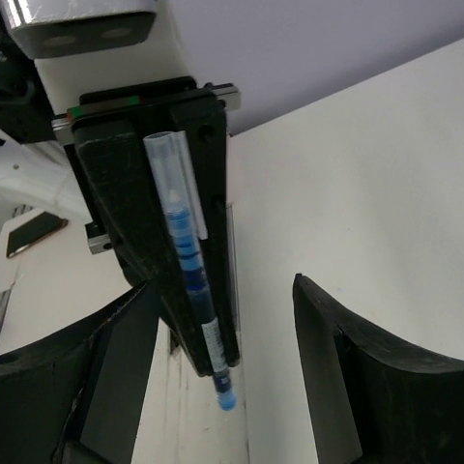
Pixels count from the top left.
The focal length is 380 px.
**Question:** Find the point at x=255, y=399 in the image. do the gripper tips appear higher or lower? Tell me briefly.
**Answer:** In the image, the gripper tips appear higher than the point at x=255, y=399.

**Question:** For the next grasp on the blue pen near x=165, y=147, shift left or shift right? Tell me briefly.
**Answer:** The blue pen? left.

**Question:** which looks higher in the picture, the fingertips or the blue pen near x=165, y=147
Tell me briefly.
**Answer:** The blue pen near x=165, y=147 is higher in the picture.

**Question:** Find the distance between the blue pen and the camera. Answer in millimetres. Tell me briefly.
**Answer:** The camera is 150 millimeters from the blue pen.

